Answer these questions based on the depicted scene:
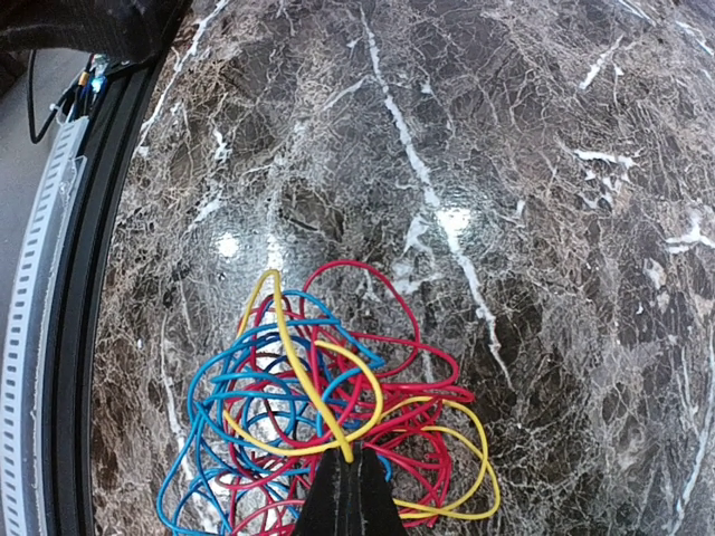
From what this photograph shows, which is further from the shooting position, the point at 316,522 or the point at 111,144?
the point at 111,144

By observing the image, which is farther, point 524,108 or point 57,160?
point 57,160

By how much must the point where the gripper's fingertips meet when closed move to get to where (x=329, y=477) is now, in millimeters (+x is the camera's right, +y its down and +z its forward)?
(-4, -6, -17)

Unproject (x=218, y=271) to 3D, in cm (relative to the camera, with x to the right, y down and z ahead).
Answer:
(-7.1, 0.1, 20.4)

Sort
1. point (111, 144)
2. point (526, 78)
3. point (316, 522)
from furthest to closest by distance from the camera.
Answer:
1. point (111, 144)
2. point (526, 78)
3. point (316, 522)

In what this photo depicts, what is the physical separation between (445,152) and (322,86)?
0.312 ft

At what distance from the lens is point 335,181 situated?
0.673ft

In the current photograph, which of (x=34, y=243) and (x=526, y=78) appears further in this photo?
(x=34, y=243)

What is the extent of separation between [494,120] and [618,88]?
0.322 feet

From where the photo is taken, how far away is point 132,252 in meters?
0.223

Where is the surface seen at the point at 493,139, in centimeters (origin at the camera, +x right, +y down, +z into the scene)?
(8.1, -7.2, 19.4)

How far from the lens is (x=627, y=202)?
16.6cm

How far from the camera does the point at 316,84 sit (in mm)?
232

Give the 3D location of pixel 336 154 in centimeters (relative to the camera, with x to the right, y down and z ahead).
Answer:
(-0.6, -6.5, 21.1)

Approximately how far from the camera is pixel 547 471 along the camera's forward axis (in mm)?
139

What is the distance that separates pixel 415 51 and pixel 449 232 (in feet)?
0.439

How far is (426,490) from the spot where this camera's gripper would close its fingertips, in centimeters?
8.0

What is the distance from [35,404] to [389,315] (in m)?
0.261

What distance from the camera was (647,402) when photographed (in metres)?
0.136

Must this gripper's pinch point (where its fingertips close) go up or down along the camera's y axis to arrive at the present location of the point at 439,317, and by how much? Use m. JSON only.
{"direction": "up", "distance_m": 0.030}

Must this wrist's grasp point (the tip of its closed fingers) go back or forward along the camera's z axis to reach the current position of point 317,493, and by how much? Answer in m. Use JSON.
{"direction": "back", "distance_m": 0.023}

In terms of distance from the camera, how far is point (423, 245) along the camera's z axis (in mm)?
184

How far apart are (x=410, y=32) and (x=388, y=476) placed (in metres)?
0.270

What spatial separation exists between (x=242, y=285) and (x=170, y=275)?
5.1 centimetres

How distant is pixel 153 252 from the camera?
0.218 metres

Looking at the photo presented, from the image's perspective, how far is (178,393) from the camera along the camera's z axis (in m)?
0.187

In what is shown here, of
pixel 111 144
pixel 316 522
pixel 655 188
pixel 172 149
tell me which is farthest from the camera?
pixel 111 144
